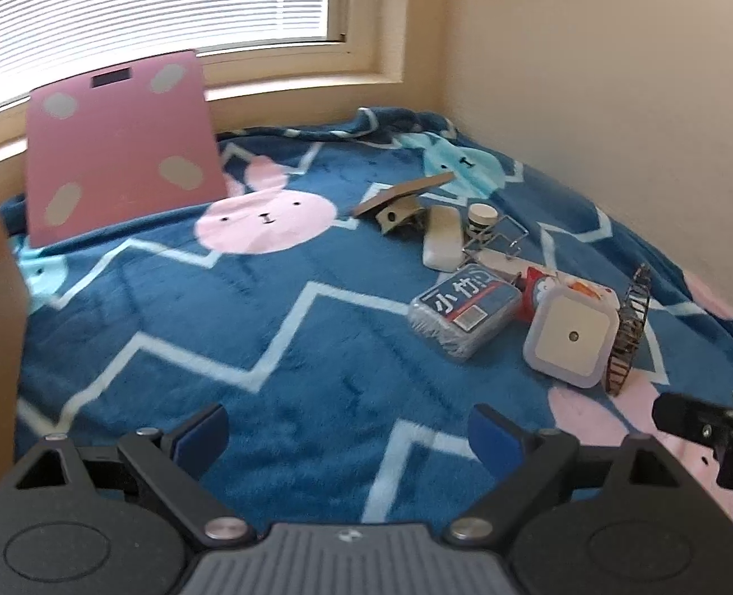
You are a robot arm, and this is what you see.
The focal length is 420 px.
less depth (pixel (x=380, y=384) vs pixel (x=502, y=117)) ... pixel (x=380, y=384)
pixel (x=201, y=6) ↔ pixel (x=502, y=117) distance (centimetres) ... 49.4
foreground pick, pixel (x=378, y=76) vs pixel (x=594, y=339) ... pixel (x=594, y=339)
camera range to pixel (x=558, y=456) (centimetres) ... 8.2
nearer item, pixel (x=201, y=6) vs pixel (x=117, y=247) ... pixel (x=117, y=247)
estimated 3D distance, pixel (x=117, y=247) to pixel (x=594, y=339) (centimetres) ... 44.7
